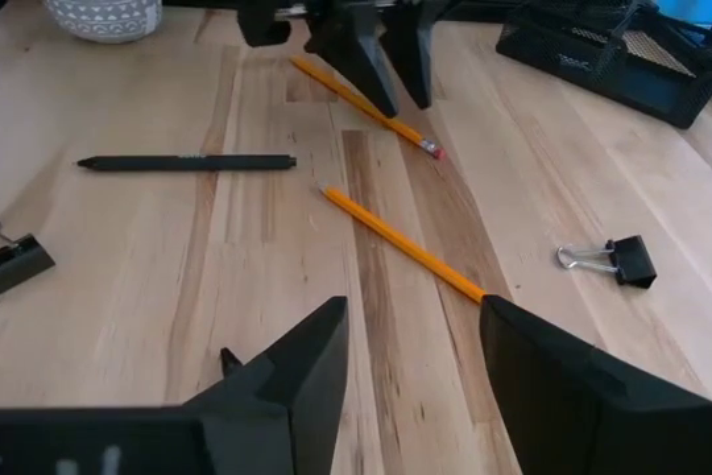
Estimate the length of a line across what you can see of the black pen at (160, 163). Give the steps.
Physical size: about 14.0 cm
Endpoints: (77, 164), (295, 162)
Apparent size = sqrt((295 - 77)^2 + (164 - 162)^2) = 218 px
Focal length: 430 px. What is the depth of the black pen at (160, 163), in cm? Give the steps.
Depth = focal length * physical size / apparent size = 430 * 14.0 / 218 = 27.6 cm
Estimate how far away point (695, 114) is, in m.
0.386
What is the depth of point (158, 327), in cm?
21.2
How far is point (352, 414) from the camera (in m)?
0.194
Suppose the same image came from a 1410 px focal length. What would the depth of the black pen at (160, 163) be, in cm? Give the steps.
Depth = focal length * physical size / apparent size = 1410 * 14.0 / 218 = 90.6 cm
